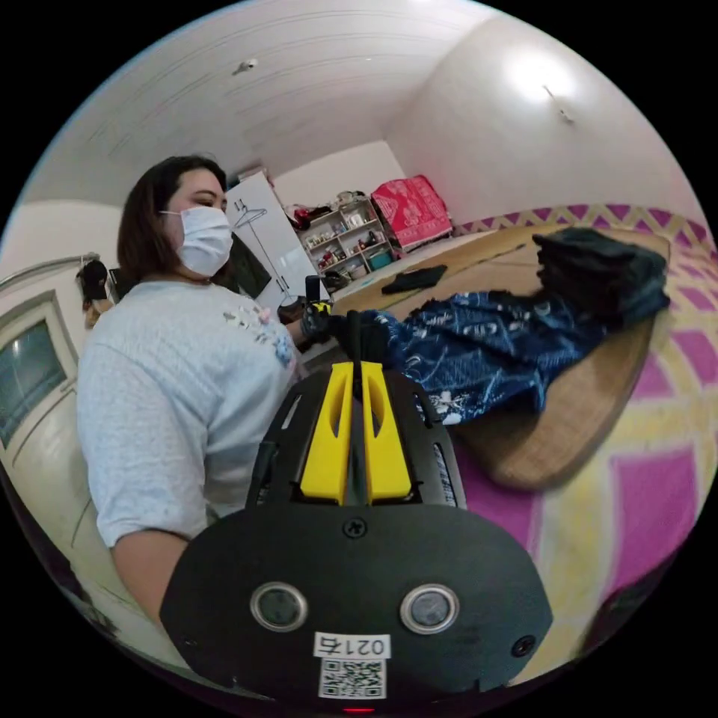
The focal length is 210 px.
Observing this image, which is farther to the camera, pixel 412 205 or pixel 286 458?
pixel 412 205

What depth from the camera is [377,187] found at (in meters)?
2.654

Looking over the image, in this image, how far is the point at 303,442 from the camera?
0.242 ft

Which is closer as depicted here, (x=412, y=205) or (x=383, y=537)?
(x=383, y=537)

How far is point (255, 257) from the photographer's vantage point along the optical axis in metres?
2.318

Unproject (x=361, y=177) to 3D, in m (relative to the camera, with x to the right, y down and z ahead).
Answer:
(-0.001, -2.954, 2.568)

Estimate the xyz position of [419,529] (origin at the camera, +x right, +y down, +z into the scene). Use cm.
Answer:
(1.5, 4.2, 4.3)

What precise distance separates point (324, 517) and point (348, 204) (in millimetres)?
3532

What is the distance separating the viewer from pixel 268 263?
2.435 meters

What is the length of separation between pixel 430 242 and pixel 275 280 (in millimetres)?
2305

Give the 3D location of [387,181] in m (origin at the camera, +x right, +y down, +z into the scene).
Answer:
(0.406, -2.939, 2.625)

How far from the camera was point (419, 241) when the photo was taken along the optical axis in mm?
2735

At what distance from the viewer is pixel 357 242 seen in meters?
2.976

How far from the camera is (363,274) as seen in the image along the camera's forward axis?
3144 mm

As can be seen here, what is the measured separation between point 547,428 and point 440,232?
10.963 ft

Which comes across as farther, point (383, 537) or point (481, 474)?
point (481, 474)

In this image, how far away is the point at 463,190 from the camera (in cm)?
201.1

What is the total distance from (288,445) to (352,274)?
3390 mm

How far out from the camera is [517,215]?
1.484 m

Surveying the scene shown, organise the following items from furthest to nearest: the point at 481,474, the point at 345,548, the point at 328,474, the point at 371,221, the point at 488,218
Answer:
the point at 371,221 → the point at 488,218 → the point at 481,474 → the point at 328,474 → the point at 345,548

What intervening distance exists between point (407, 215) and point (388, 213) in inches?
10.87

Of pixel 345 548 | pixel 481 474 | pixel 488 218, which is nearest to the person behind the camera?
pixel 345 548

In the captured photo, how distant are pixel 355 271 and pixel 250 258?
1.571 meters
